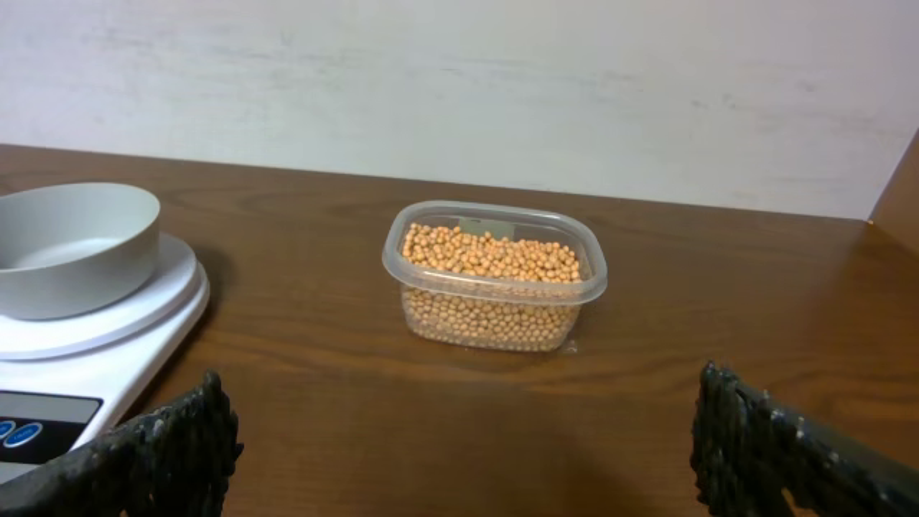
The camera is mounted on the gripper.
**On which side should I place a label so it sits over the bowl at (81, 227), right or left?**
left

**Suppose the bowl at (81, 227) gets bumped rightward in the photo. Does that move it toward the centre?**
yes

